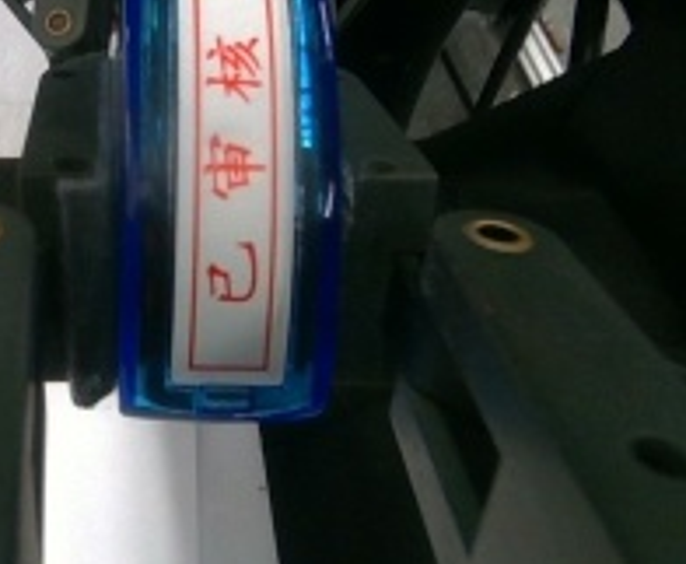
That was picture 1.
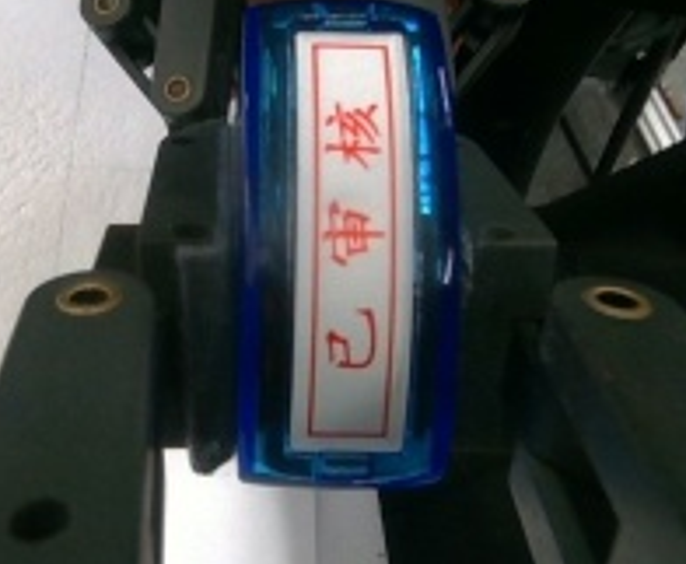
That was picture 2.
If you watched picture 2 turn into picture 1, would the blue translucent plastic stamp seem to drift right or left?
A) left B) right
A) left
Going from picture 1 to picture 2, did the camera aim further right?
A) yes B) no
B) no
